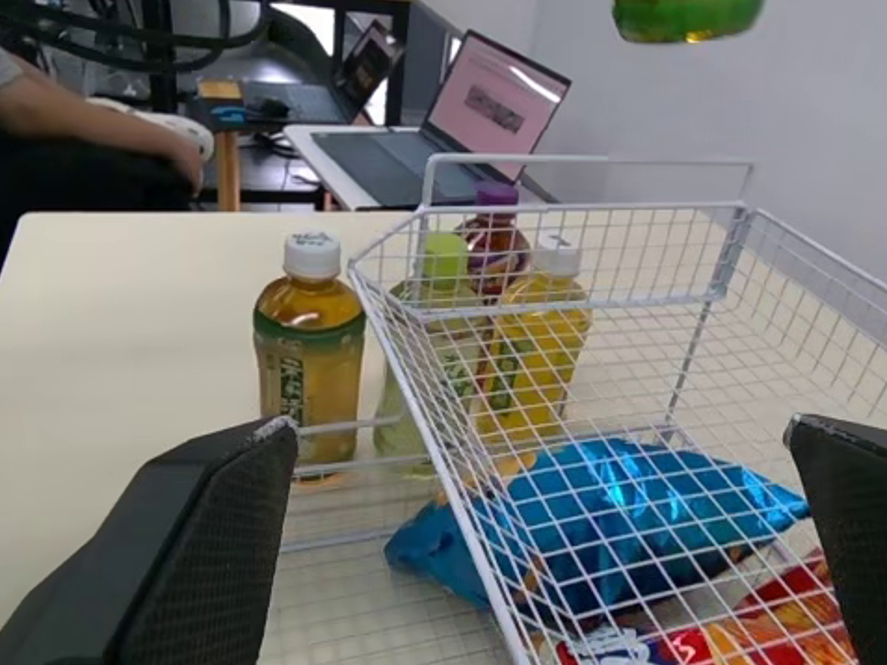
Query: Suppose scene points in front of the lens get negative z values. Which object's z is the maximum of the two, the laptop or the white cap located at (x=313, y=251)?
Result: The white cap.
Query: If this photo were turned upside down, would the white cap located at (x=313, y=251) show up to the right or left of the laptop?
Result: Right.
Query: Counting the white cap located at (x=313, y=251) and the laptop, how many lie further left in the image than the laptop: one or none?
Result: One.
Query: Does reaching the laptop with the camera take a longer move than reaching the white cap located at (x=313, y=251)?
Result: Yes.
